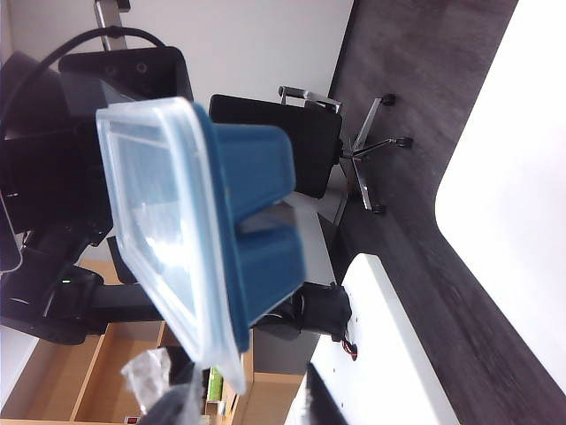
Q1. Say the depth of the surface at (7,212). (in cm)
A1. 20.4cm

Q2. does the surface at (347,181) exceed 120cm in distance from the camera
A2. yes

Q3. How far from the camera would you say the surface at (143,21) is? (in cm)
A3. 272.0cm

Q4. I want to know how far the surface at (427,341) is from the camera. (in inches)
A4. 64.4in

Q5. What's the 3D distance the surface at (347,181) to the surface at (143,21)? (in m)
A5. 1.742m

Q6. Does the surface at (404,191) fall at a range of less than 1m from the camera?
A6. no

